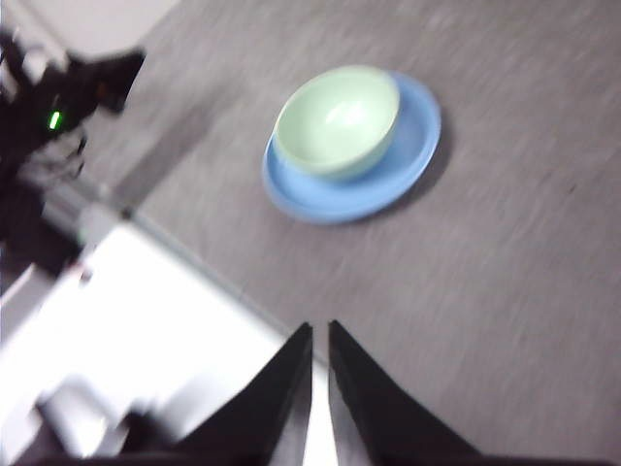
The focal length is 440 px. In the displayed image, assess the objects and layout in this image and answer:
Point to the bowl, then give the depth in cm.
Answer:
(339, 118), 51.8 cm

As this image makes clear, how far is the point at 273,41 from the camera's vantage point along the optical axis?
670 mm

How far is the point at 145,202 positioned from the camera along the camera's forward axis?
581 millimetres

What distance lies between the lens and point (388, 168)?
0.473 metres

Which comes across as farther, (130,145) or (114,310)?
(130,145)

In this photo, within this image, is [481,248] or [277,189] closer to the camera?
[481,248]

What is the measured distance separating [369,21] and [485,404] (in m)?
0.515

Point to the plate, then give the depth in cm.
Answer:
[408, 146], 47.6 cm

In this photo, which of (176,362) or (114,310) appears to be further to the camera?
(114,310)

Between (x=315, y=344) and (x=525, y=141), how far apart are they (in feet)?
0.940

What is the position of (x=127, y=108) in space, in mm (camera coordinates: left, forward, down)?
(307, 708, -199)

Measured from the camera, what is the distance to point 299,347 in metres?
0.104

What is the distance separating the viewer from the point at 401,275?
1.346ft

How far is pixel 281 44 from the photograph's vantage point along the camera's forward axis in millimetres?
659

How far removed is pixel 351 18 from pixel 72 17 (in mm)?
1016

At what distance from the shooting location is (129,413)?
16.68 inches

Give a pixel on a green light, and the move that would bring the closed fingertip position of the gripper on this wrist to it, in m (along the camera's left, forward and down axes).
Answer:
[54,118], offset (0.277, 0.338, -0.148)

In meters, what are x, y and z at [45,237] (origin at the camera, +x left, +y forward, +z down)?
(0.322, 0.519, 0.007)

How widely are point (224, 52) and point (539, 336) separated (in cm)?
60.1

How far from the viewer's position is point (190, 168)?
23.08 inches
